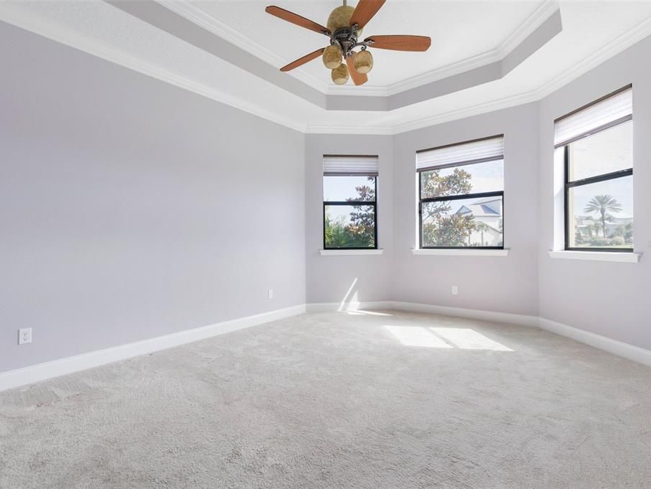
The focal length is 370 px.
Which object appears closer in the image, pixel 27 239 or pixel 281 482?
pixel 281 482

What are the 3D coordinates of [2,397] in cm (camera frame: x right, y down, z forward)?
(-207, 98, 232)

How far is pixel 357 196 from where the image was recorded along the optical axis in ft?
17.0

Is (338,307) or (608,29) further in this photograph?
(338,307)

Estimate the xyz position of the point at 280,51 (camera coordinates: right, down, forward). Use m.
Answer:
(-0.45, -1.89, 3.59)

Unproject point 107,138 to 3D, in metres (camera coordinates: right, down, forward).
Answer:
(-1.80, -0.87, 2.99)

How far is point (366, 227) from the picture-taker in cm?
520

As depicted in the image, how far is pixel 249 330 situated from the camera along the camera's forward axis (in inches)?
159

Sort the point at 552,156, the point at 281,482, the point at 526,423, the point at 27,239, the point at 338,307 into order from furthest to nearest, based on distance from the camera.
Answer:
the point at 338,307 > the point at 552,156 > the point at 27,239 > the point at 526,423 > the point at 281,482

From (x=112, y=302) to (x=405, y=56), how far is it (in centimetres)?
358

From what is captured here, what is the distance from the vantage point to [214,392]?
7.87ft

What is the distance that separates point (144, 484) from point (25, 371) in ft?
5.58

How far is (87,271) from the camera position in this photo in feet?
9.37

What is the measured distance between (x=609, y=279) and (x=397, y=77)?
2.93 m

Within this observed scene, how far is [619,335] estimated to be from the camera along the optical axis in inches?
122

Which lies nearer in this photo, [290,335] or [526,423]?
[526,423]

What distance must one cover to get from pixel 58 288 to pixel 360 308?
11.6ft

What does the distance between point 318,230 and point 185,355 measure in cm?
247

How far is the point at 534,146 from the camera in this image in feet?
13.4

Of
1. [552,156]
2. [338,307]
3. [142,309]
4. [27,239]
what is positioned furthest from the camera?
[338,307]

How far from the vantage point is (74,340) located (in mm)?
2777

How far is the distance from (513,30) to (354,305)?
11.7 ft

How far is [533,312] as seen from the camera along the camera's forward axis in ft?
13.5
